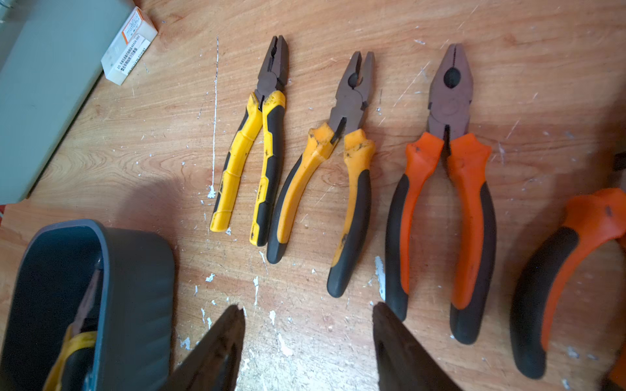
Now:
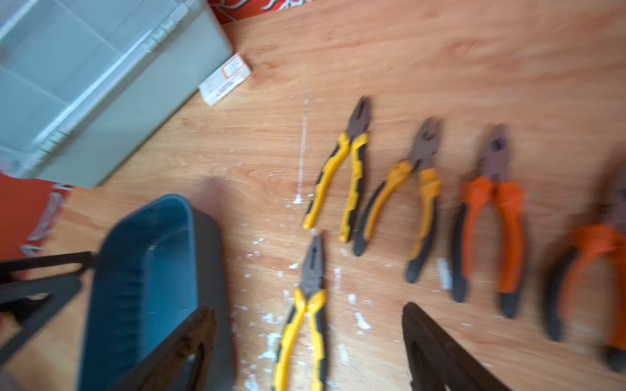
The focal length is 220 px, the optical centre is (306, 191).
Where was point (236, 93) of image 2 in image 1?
[144, 62]
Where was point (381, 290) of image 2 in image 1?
[306, 304]
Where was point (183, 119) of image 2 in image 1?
[95, 106]
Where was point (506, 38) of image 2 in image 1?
out of view
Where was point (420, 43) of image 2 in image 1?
out of view
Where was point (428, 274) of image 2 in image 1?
[362, 280]
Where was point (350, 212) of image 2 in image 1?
[261, 205]
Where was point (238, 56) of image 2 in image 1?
[136, 11]
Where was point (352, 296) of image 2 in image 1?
[272, 314]
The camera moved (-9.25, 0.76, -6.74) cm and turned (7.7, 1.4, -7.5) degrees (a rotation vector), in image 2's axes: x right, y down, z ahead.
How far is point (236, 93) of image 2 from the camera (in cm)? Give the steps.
Match in image 1: (144, 62)
Lens distortion: small, but non-square pixels can throw off triangulation
Depth ~ 40.1 cm
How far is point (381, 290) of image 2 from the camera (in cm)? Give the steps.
Match in image 1: (306, 304)
Lens distortion: small, but non-square pixels can throw off triangulation
Depth ~ 22.2 cm
